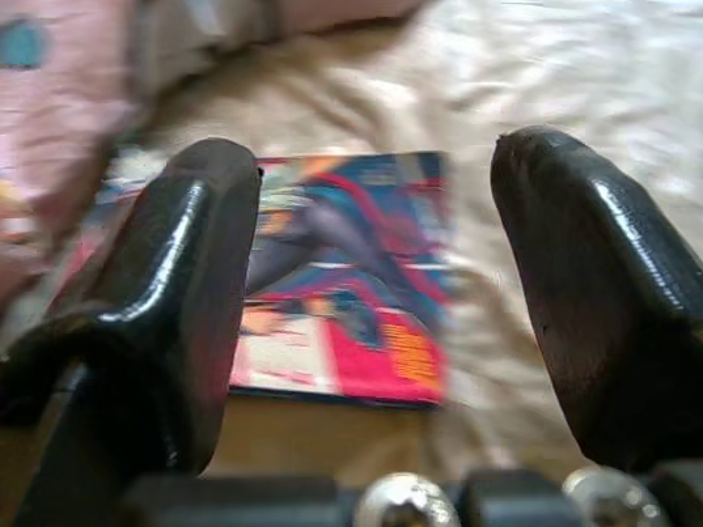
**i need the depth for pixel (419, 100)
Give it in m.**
0.371

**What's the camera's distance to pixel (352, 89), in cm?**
37.9

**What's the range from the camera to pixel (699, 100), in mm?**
357

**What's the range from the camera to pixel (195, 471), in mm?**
70

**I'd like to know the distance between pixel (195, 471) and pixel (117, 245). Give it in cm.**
3.2

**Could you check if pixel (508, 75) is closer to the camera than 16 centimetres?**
Nope

